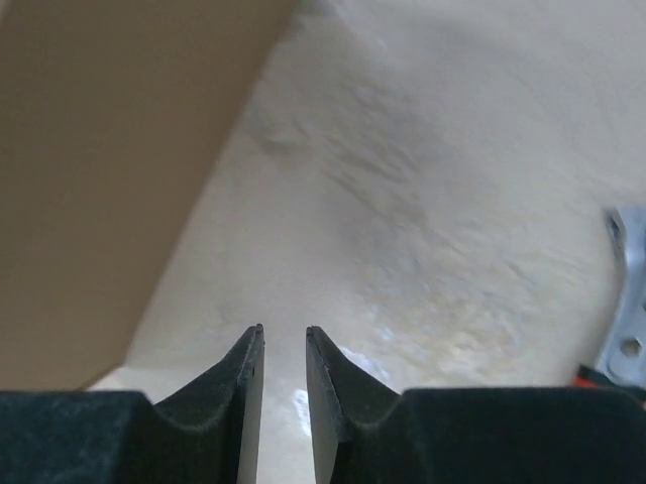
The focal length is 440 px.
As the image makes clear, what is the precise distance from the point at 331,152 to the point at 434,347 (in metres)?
0.12

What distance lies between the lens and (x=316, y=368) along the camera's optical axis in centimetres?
11.1

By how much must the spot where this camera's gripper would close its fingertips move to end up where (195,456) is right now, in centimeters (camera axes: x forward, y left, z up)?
(-10.1, 0.1, 0.5)

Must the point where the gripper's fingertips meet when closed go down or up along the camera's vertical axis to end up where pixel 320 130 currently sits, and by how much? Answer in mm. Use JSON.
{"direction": "up", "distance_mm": 91}

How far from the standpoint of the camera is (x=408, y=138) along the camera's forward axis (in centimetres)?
23.9

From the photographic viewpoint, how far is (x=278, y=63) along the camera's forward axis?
9.95 inches

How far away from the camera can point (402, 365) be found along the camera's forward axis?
236 millimetres

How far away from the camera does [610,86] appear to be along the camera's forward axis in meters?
0.22

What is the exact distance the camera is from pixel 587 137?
0.23 m

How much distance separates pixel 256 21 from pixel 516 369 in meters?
0.22

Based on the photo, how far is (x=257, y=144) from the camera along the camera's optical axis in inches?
9.96

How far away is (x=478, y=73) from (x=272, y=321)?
0.17m

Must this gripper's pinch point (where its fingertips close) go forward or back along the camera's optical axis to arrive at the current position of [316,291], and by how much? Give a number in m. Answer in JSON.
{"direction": "forward", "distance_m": 0.098}

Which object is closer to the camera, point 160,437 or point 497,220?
point 160,437

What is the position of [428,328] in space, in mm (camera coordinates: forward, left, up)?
(234, -55, -46)

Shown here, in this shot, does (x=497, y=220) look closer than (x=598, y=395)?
No

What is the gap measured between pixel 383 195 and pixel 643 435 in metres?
0.21

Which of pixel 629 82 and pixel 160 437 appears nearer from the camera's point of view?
pixel 160 437

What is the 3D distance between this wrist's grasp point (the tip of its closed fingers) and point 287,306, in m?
0.10

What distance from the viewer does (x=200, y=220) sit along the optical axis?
25.8 centimetres

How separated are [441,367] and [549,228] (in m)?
0.09

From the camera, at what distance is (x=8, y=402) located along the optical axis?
0.106 ft

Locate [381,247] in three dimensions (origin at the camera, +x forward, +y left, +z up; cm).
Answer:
(24.0, -3.1, -0.3)

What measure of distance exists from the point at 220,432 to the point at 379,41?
0.760 feet

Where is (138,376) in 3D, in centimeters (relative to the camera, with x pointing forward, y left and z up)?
(26.1, 11.4, -8.3)
